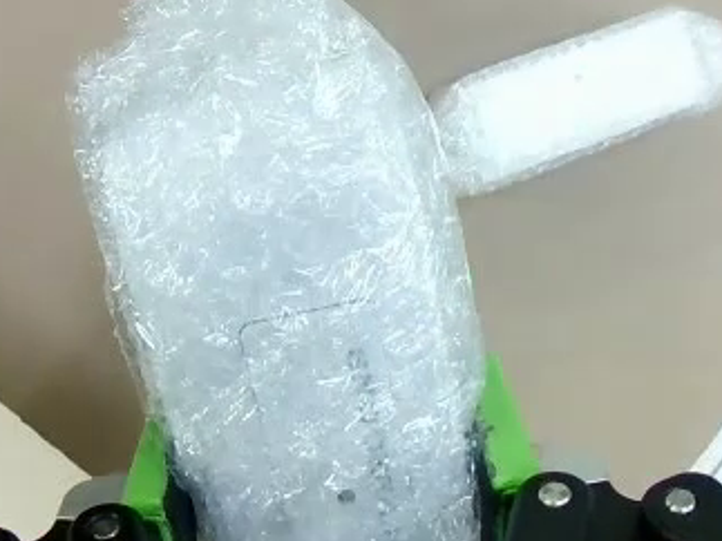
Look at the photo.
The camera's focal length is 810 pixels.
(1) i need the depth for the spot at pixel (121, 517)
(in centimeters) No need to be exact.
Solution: I'd estimate 11 cm.
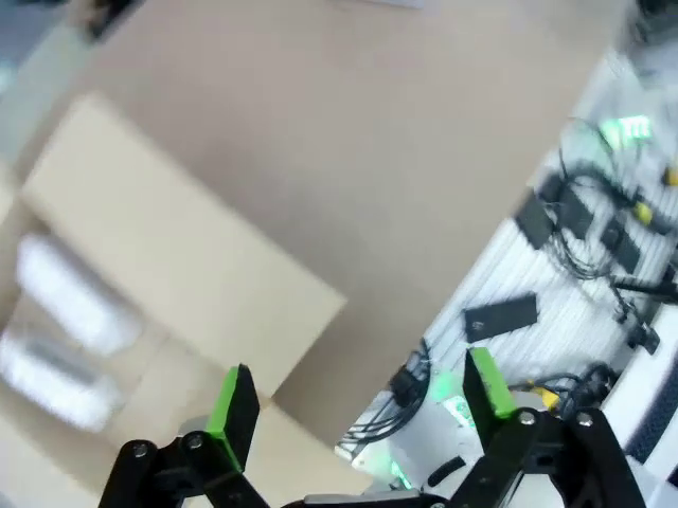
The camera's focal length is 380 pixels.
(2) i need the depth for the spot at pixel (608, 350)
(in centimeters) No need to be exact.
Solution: I'd estimate 68 cm.
